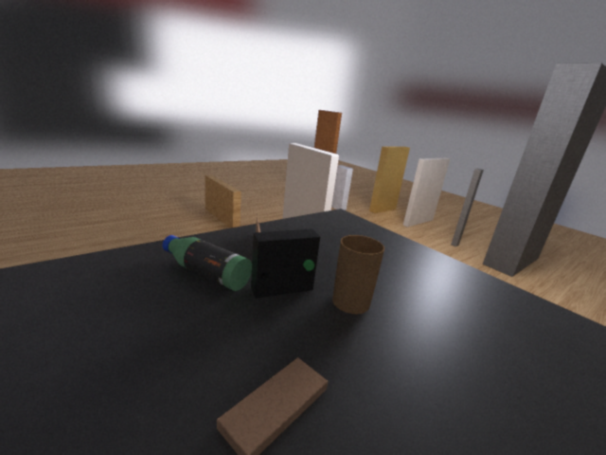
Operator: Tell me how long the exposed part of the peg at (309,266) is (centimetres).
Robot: 0.8
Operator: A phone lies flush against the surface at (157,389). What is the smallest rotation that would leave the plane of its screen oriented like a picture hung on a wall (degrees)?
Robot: 90
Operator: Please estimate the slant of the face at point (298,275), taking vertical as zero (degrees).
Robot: 0
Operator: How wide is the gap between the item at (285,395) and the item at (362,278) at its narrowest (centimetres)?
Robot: 12.9
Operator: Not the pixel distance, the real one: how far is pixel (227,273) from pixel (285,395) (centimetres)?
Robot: 20.4
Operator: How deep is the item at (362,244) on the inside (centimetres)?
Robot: 9.6
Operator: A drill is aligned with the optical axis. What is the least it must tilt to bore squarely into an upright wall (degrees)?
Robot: 22
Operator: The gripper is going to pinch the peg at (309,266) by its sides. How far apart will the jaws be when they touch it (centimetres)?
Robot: 1.5
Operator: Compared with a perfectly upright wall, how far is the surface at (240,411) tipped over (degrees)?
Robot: 90
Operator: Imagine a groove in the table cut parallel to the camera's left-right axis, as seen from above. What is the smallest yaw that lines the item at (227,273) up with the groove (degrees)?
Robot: 30
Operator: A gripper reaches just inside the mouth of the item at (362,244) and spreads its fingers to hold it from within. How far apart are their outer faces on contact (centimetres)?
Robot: 6.0
